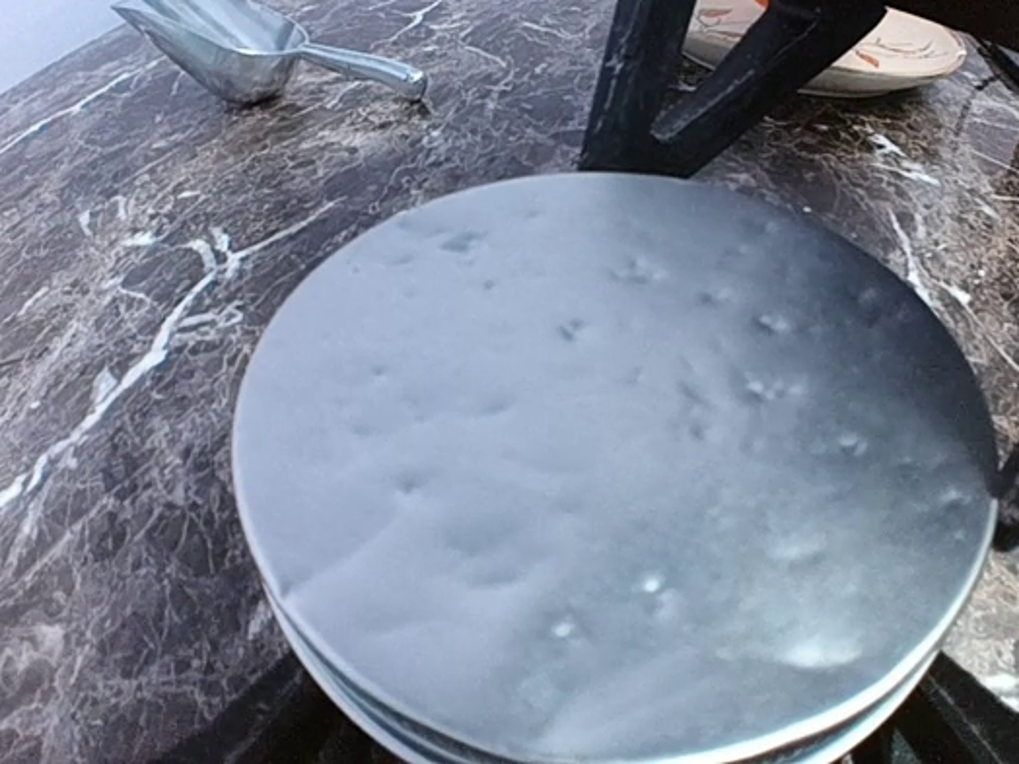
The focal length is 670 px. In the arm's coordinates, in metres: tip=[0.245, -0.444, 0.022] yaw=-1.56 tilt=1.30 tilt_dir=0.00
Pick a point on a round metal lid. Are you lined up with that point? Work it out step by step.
Round metal lid: at (617, 463)
Where the gripper would land if lowered straight down: (609, 654)
Offset right in the image ≈ -0.001 m
Offset up in the image ≈ 0.000 m
Image right, in the arm's axes = (cos(yaw), sin(yaw)) = (cos(-1.56), sin(-1.56)) = (0.011, -1.000)
Image up, in the arm's axes = (-sin(yaw), cos(yaw)) = (1.000, 0.011)
Move = offset right × image right + offset up × image up = -0.001 × (0.011, -1.000) + 0.000 × (1.000, 0.011) = (0.000, 0.001) m
New position = tip + move = (0.245, -0.444) + (0.000, 0.001) = (0.245, -0.443) m
Distance to move = √(0.000² + 0.001²) = 0.001 m
Lined up (within 0.02 m)? 0.001 < 0.02, so yes
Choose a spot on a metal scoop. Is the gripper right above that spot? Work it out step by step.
Metal scoop: at (228, 39)
Where the gripper would land if lowered straight down: (609, 654)
Offset right in the image ≈ -0.180 m
Offset up in the image ≈ 0.255 m
Image right, in the arm's axes = (cos(yaw), sin(yaw)) = (cos(-1.56), sin(-1.56)) = (0.011, -1.000)
Image up, in the arm's axes = (-sin(yaw), cos(yaw)) = (1.000, 0.011)
Move = offset right × image right + offset up × image up = -0.180 × (0.011, -1.000) + 0.255 × (1.000, 0.011) = (0.253, 0.183) m
New position = tip + move = (0.245, -0.444) + (0.253, 0.183) = (0.498, -0.261) m
Distance to move = √(0.253² + 0.183²) = 0.312 m
Lined up (within 0.02 m)? 0.312 ≥ 0.02, so no
